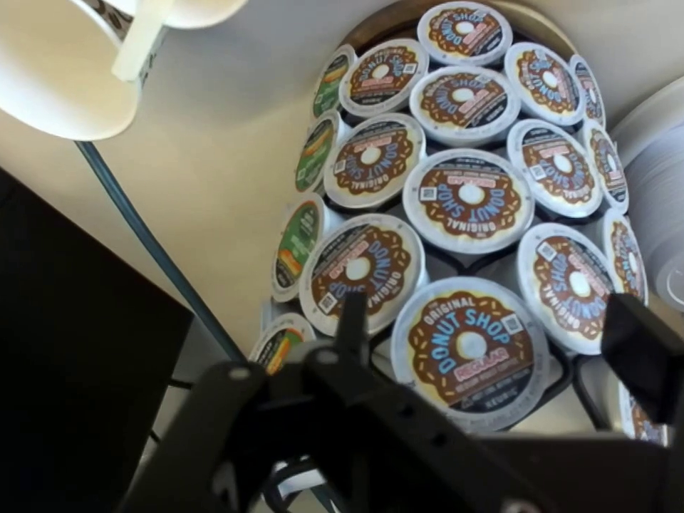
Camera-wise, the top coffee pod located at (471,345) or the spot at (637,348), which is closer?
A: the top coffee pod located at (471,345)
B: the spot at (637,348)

B

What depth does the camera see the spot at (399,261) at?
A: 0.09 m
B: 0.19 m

B

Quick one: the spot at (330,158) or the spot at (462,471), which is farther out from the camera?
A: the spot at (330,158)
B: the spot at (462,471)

A

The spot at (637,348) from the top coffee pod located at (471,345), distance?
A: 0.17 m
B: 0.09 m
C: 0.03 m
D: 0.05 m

D

